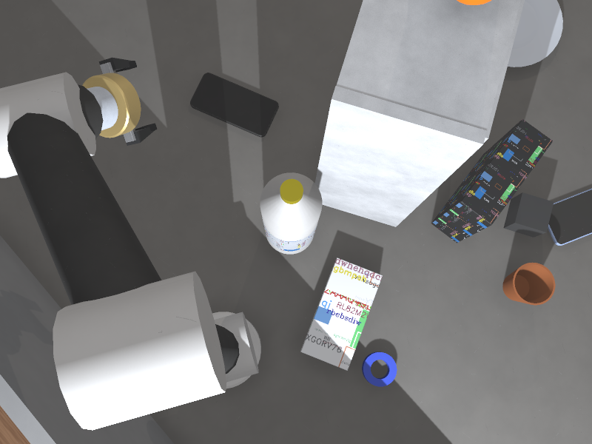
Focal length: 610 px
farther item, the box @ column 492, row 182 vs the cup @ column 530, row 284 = cup
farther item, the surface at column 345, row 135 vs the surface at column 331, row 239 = surface at column 331, row 239
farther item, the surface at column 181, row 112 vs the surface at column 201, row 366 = surface at column 181, row 112
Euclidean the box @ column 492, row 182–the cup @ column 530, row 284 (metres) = 0.257
